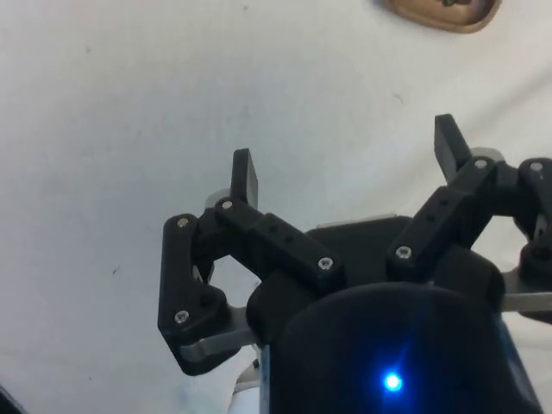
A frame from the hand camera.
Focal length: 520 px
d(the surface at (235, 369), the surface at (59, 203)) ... 335 millimeters
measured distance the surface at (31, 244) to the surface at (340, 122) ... 338 millimeters
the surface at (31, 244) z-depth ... 544 millimeters
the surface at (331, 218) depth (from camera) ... 535 millimeters
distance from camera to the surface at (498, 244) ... 570 millimeters
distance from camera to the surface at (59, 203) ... 511 millimeters
